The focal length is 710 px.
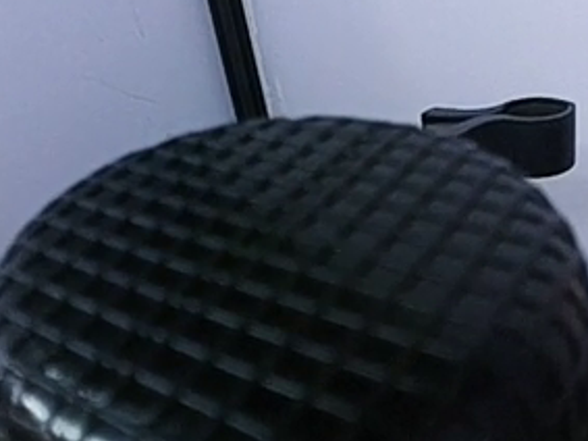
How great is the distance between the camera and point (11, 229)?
71.6 centimetres

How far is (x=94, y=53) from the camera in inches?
29.49

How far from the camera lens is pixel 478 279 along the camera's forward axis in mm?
48

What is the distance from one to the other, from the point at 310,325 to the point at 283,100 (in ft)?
2.74

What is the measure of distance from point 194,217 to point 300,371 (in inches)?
0.67

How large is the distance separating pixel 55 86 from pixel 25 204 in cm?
12.9

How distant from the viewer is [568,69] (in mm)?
573

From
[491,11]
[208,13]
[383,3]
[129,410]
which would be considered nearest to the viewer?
[129,410]

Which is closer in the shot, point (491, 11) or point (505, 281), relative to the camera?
point (505, 281)

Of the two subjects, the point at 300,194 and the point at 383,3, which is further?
the point at 383,3

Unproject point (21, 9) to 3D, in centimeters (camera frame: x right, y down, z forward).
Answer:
(-28.0, -21.9, 67.9)

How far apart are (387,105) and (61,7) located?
1.193 ft

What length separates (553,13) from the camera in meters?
0.56

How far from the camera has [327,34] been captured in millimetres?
767

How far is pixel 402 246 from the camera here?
51 mm

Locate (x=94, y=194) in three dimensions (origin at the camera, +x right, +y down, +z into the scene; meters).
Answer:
(-0.017, -0.002, 0.059)

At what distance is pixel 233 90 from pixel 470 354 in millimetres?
865

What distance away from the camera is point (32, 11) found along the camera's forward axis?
689 millimetres

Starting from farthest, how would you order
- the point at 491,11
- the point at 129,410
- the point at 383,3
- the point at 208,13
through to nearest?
the point at 208,13, the point at 383,3, the point at 491,11, the point at 129,410

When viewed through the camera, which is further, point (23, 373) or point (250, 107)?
point (250, 107)

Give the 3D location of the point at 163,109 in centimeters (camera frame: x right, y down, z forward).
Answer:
(-15.5, -13.2, 82.7)

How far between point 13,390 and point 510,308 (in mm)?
34

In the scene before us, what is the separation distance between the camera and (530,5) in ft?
1.88
